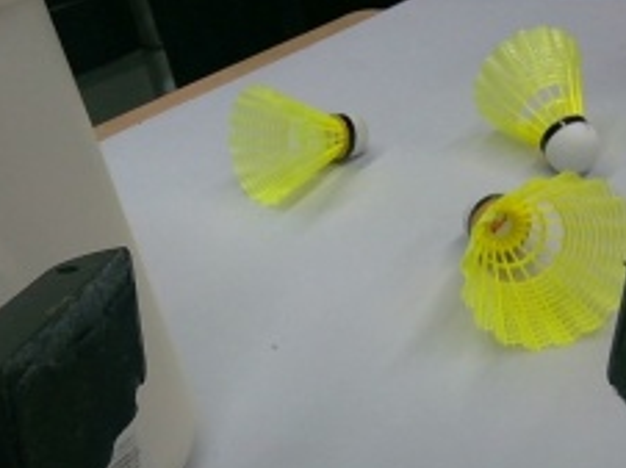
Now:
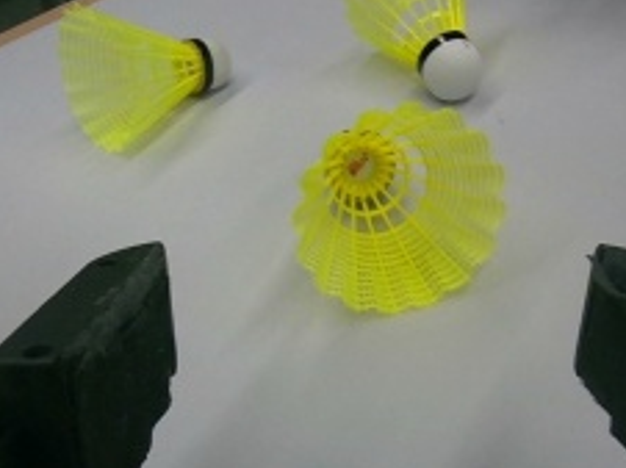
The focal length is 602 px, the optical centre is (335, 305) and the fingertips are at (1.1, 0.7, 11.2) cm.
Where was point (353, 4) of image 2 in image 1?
[482, 90]
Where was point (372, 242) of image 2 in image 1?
[513, 289]
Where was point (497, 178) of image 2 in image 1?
out of view
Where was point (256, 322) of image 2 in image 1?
[410, 353]
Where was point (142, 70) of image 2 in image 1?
[296, 138]
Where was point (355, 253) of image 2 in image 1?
[500, 298]
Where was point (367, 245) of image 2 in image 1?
[508, 291]
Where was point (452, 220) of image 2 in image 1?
[588, 273]
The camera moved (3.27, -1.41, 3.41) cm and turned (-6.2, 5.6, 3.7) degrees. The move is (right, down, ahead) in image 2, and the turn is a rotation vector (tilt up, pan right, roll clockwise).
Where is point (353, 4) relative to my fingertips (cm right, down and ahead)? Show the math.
In image 1: (482, 90)
Lens distortion: small
Corrected for the turn = (482, 90) rotated by (6.2, -5.6, -3.7) degrees = (410, 10)
Disparity in x = 410 - 353 = 57 px
Pixels from centre = 410 - 335 = 75 px
Depth = (focal length × move right - pixels from centre × move ahead) / disparity = (602 × 3.27 - 75 × 3.41) / 57 = (1968.54 - 255.75) / 57 = 1712.79 / 57 = 30.0 cm
Right of the camera ≈ 0.9 cm
Down from the camera ≈ -15.2 cm
From the fingertips = (right, down, depth) - fingertips = (0.9, -15.2, 30.0) - (1.1, 0.7, 11.2) = (-0.2, -15.9, 18.8) cm
Would closing now pinch that exact spot? no
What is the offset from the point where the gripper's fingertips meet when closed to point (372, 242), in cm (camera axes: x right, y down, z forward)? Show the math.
In image 1: (513, 289)
Lens distortion: small
Corrected for the turn = (513, 289) rotated by (6.2, -5.6, -3.7) degrees = (449, 215)
Disparity in x = 449 - 372 = 77 px
Pixels from centre = 449 - 335 = 114 px
Depth = (focal length × move right - pixels from centre × move ahead) / disparity = (602 × 3.27 - 114 × 3.41) / 77 = (1968.54 - 388.74) / 77 = 1579.8 / 77 = 20.5 cm
Right of the camera = (x - centre x) × depth / focal length = (372 - 335) × 20.5 / 602 = 1.3 cm
Down from the camera = (y - centre y) × depth / focal length = (242 - 305) × 20.5 / 602 = -2.1 cm
From the fingertips = (right, down, depth) - fingertips = (1.3, -2.1, 20.5) - (1.1, 0.7, 11.2) = (0.2, -2.8, 9.3) cm
Would closing now pinch that exact spot? no
